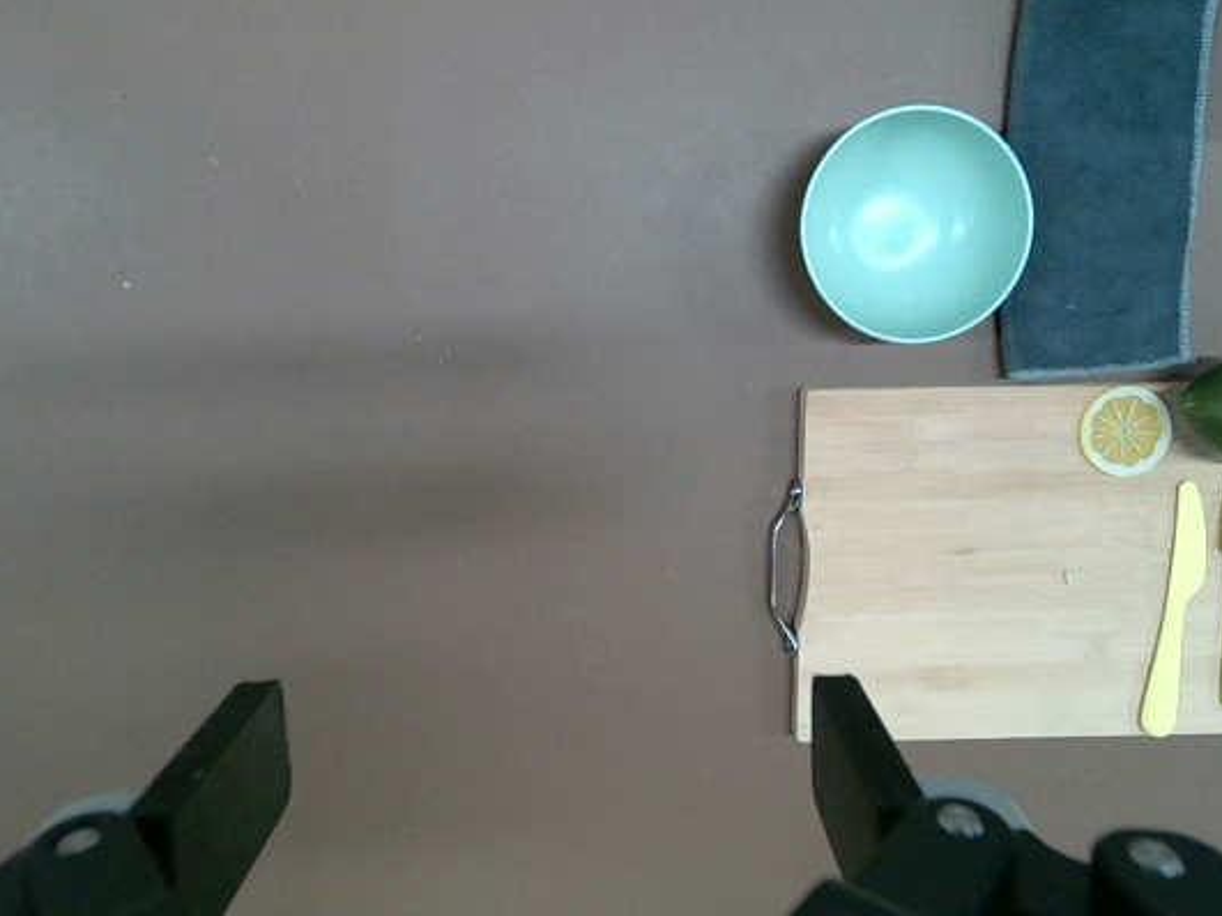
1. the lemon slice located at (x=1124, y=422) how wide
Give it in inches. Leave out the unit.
2.3
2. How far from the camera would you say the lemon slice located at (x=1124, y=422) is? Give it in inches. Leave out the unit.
22.0
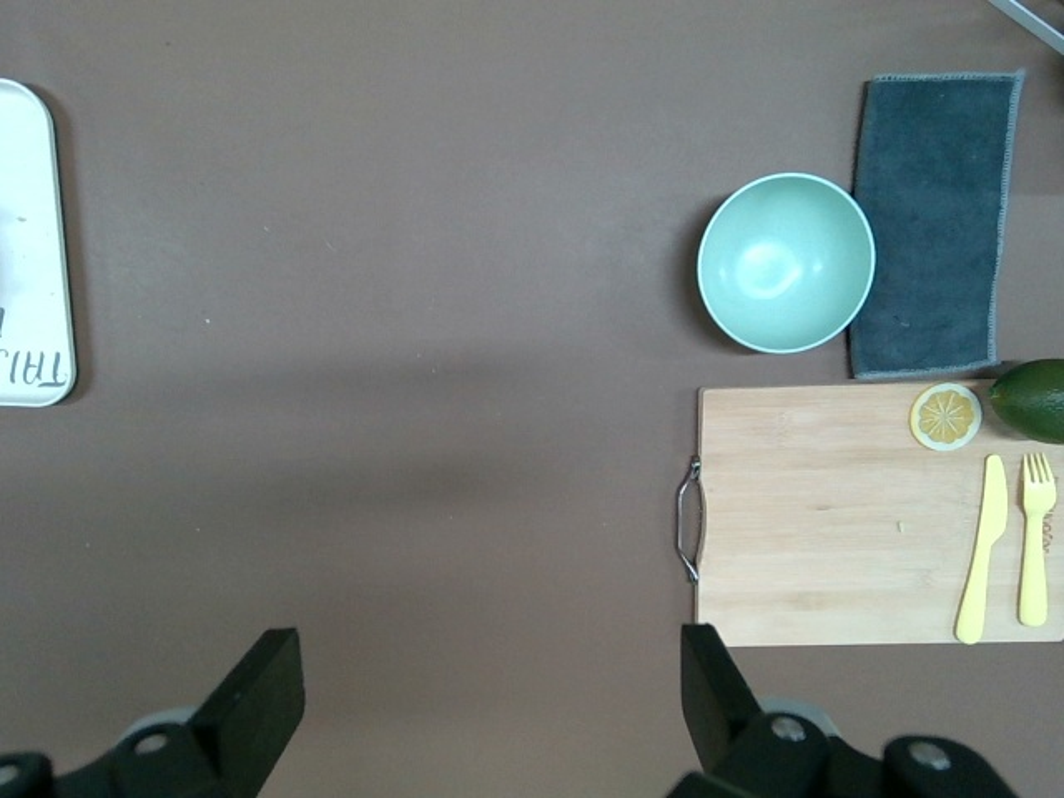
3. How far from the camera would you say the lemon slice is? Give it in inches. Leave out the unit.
21.1
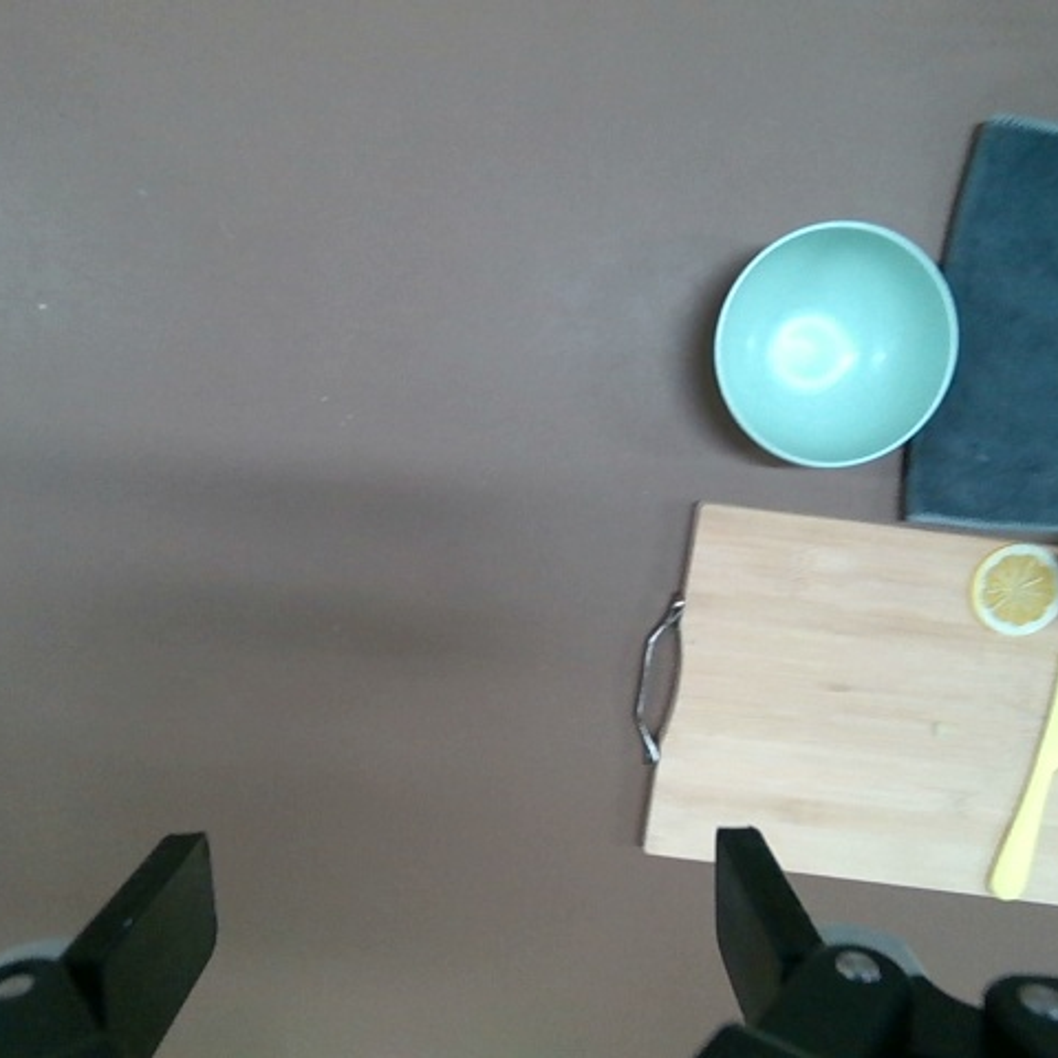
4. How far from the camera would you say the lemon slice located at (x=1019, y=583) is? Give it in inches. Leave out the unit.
20.7
